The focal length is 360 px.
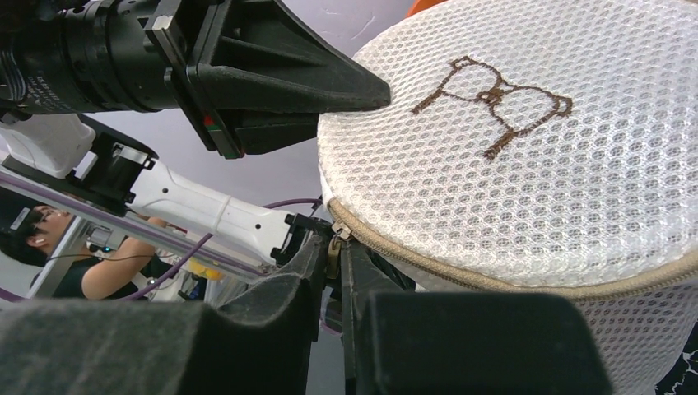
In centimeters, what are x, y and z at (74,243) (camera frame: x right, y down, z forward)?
(-63.8, 9.7, 81.8)

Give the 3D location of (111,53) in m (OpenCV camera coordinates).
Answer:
(-0.116, -0.072, 0.172)

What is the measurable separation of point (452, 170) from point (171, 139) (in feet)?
2.15

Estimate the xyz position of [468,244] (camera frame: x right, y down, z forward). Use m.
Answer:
(0.035, 0.013, 0.106)

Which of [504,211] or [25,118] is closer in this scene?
[504,211]

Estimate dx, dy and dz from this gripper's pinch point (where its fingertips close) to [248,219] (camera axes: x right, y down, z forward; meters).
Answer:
(-0.117, 0.005, 0.295)

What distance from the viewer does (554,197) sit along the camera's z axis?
106 mm

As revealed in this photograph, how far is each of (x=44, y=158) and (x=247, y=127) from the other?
12.52 inches

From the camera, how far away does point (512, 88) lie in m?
0.14

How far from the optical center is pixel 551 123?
120 millimetres

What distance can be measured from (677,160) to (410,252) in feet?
0.27

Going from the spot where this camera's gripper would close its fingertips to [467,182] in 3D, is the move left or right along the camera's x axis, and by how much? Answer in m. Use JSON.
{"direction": "right", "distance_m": 0.046}

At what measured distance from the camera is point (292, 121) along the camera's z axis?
17.1 cm

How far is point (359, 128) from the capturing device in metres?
0.15

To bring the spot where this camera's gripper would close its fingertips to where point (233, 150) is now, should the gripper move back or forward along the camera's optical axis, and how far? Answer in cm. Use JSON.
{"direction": "forward", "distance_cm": 3.8}

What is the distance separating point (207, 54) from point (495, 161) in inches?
4.87

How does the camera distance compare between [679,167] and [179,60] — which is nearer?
[679,167]

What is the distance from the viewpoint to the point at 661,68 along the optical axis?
0.12 metres

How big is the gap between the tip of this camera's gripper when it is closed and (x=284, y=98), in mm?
66

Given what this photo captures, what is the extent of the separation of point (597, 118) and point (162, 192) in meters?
0.44

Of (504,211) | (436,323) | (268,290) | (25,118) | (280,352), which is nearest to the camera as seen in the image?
(436,323)

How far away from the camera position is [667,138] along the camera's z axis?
0.351 ft

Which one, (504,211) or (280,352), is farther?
(504,211)

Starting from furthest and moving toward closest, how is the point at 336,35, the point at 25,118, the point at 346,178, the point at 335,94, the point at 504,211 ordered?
the point at 336,35 → the point at 25,118 → the point at 335,94 → the point at 346,178 → the point at 504,211

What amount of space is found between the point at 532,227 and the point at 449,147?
0.133 feet

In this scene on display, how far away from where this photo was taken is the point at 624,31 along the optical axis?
0.455 feet

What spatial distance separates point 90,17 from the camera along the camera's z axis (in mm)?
171
